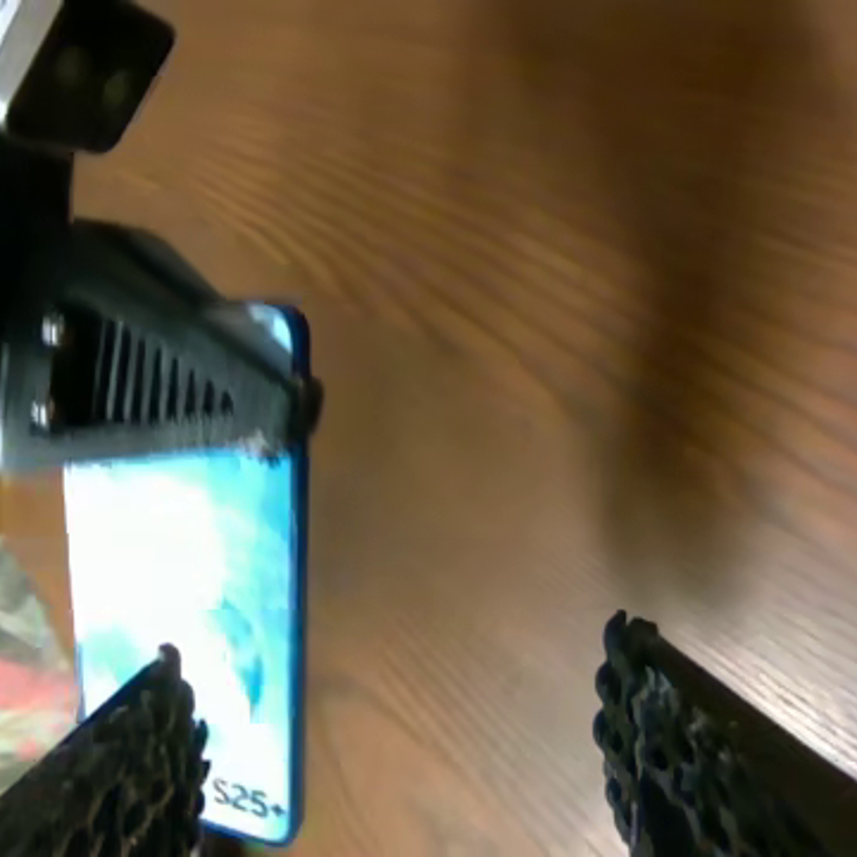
Q1. Estimate the camera's range to the phone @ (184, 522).
(A) 3.8 inches
(B) 18.2 inches
(C) 8.4 inches
A1. (C) 8.4 inches

Q2. How far to the side of the end effector does the phone lie?
(A) 2.0 inches right
(B) 2.0 inches left
A2. (B) 2.0 inches left

